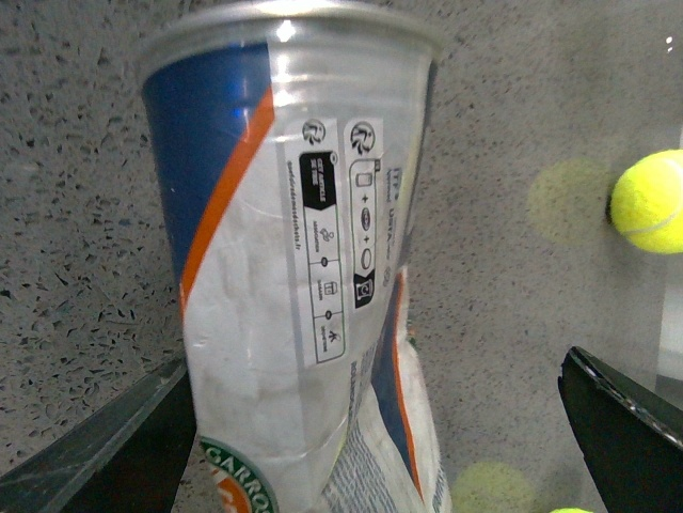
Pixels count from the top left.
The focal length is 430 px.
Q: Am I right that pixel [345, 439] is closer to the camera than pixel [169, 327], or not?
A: Yes
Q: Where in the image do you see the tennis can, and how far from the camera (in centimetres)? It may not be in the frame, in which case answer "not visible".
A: [287, 267], 7 cm
